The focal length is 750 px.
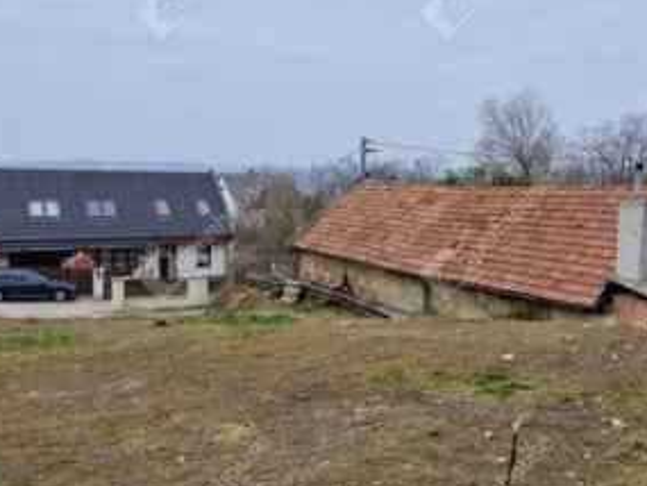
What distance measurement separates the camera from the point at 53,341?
12.9 metres

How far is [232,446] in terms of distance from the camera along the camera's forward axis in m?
5.26

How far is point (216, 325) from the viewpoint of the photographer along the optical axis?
1394 centimetres

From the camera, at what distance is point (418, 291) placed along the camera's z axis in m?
15.8

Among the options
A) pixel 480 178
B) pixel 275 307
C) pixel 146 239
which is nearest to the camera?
pixel 275 307

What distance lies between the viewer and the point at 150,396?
732 centimetres

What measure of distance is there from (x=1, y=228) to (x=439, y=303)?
75.4 ft

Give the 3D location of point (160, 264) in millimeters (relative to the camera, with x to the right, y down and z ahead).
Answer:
(-7460, 987, 34650)

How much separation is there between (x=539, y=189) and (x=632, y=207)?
14.2 ft

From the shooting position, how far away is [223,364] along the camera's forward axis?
877cm

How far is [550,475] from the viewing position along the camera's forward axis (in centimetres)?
413

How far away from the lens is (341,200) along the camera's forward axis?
73.2 feet

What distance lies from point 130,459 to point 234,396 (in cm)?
189

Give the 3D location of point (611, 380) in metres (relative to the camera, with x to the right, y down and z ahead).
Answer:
(2.48, 1.18, 6.37)

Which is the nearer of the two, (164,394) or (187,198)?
(164,394)

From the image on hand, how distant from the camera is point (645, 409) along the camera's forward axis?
5.30 metres

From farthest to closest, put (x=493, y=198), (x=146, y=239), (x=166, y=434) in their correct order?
(x=146, y=239) > (x=493, y=198) > (x=166, y=434)

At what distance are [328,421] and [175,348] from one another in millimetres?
5294

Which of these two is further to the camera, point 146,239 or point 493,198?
point 146,239

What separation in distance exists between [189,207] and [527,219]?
24.3 meters

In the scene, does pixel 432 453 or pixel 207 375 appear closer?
pixel 432 453

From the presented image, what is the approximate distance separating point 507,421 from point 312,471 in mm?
1573

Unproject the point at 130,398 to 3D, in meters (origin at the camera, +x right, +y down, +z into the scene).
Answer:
(-1.85, 1.50, 7.29)
